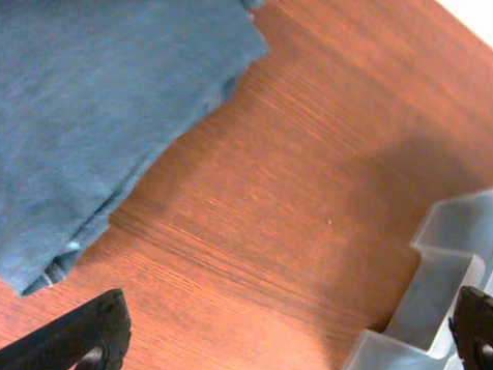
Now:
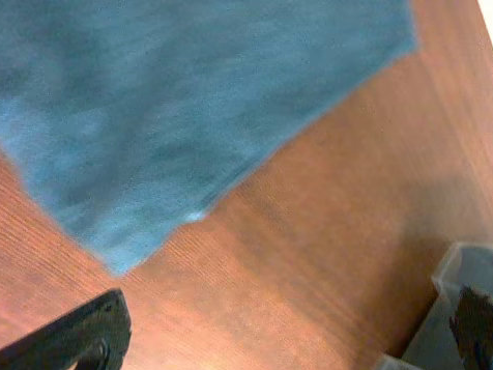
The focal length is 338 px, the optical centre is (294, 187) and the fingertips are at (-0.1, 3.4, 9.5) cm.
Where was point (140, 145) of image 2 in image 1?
[18, 210]
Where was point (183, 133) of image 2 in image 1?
[46, 193]
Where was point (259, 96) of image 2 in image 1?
[101, 149]
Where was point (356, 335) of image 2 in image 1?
[321, 314]
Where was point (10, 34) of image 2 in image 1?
out of view
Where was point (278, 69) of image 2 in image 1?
[109, 125]
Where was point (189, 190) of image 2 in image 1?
[56, 230]
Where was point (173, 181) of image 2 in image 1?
[43, 227]
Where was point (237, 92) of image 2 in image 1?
[81, 153]
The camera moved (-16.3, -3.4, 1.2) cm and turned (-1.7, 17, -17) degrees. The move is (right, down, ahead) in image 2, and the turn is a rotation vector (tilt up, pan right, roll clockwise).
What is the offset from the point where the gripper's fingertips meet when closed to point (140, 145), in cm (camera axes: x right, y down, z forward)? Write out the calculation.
In image 1: (18, 210)
Lens distortion: small
With the camera's turn undone = (18, 210) rotated by (1.7, -17, 17) degrees = (-201, 74)
Shift in x = -201 - 140 = -341 px
Pixels from centre = -201 - 294 = -495 px
Depth = (focal length * move right - pixels from centre * move ahead) / shift = (338 * (-16.3) - (-495) * 1.2) / (-341) = (-5509.4 - (-594)) / (-341) = -4915.4 / (-341) = 14.4 cm
Right of the camera = (x - centre x) * depth / focal length = (140 - 294) * 14.4 / 338 = -6.6 cm
Down from the camera = (y - centre y) * depth / focal length = (145 - 187) * 14.4 / 338 = -1.8 cm
Offset = (right, down, depth) - fingertips = (-6.6, -1.8, 14.4) - (-0.1, 3.4, 9.5) = (-6.5, -5.2, 4.9) cm
Between the fingers? no
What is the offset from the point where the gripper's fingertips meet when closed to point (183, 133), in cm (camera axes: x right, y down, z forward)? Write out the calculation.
In image 1: (46, 193)
Lens distortion: small
With the camera's turn undone = (46, 193) rotated by (1.7, -17, 17) degrees = (-143, 67)
Shift in x = -143 - 183 = -326 px
Pixels from centre = -143 - 294 = -437 px
Depth = (focal length * move right - pixels from centre * move ahead) / shift = (338 * (-16.3) - (-437) * 1.2) / (-326) = (-5509.4 - (-524.4)) / (-326) = -4985 / (-326) = 15.3 cm
Right of the camera = (x - centre x) * depth / focal length = (183 - 294) * 15.3 / 338 = -5.0 cm
Down from the camera = (y - centre y) * depth / focal length = (133 - 187) * 15.3 / 338 = -2.4 cm
Offset = (right, down, depth) - fingertips = (-5.0, -2.4, 15.3) - (-0.1, 3.4, 9.5) = (-4.9, -5.8, 5.8) cm
Between the fingers? no
